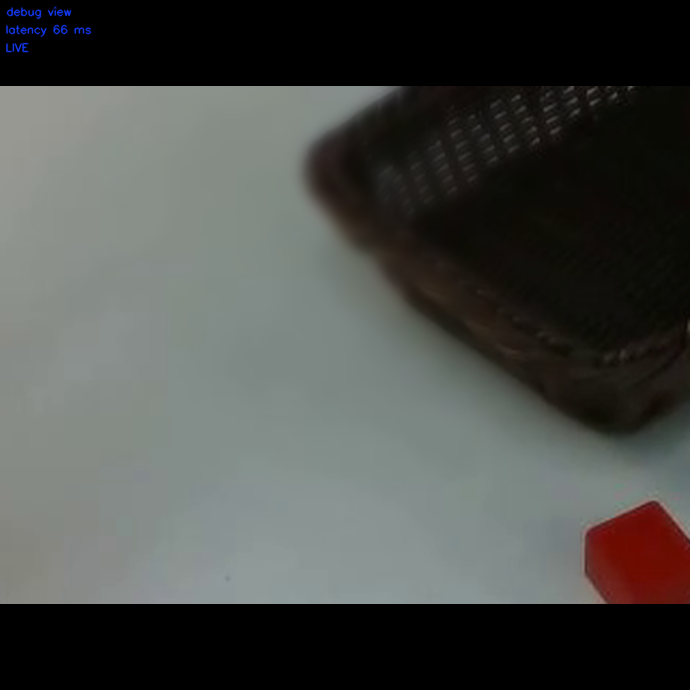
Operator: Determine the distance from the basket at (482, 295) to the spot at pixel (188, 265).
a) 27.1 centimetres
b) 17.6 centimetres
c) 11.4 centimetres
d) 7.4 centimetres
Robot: b) 17.6 centimetres
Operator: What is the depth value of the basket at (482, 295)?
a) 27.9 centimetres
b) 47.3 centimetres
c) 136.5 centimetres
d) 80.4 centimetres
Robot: b) 47.3 centimetres
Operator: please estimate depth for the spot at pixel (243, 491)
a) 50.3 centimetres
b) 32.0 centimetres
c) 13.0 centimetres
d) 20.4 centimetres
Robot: a) 50.3 centimetres
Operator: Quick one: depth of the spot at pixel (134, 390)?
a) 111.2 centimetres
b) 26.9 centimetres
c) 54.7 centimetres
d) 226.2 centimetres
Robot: c) 54.7 centimetres
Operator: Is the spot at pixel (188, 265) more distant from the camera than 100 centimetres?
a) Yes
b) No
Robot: b) No
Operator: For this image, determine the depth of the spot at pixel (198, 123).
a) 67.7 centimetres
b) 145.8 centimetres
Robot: a) 67.7 centimetres
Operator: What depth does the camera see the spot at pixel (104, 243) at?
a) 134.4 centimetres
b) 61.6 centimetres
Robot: b) 61.6 centimetres
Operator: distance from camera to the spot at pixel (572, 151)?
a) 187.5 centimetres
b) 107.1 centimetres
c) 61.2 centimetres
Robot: c) 61.2 centimetres
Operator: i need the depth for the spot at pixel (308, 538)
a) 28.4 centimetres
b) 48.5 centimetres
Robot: b) 48.5 centimetres
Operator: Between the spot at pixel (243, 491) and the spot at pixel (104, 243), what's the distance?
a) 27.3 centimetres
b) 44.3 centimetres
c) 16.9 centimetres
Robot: c) 16.9 centimetres
